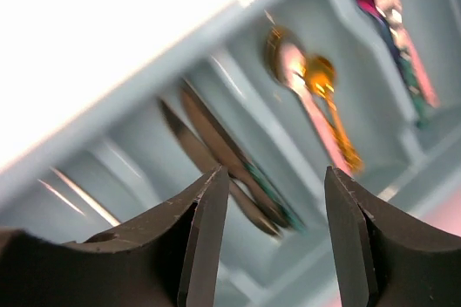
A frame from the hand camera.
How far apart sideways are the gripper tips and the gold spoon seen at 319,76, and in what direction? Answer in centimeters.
4.4 cm to the right
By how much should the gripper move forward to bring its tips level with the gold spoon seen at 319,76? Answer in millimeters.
189 mm
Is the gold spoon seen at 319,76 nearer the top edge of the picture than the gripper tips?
yes
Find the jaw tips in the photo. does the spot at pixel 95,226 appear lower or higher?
lower
